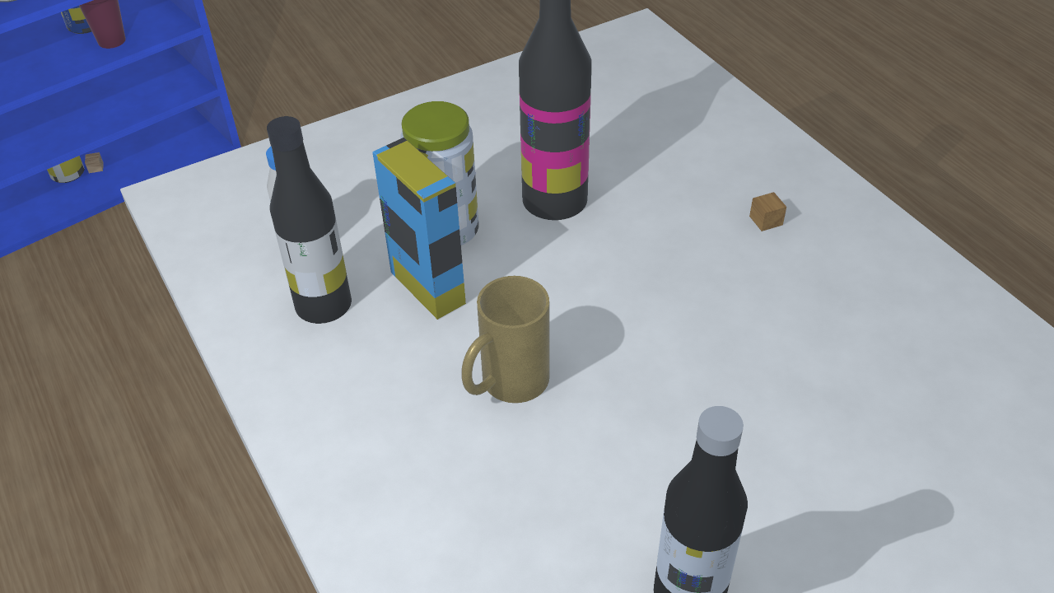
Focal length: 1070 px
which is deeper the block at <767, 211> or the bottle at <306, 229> block
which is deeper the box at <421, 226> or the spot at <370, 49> spot at <370, 49>
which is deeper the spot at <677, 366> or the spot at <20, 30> spot at <20, 30>
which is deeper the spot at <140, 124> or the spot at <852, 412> spot at <140, 124>
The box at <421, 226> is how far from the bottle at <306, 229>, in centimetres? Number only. 10.8
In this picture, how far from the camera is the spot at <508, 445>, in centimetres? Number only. 99.5
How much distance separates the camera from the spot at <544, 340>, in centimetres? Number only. 98.9
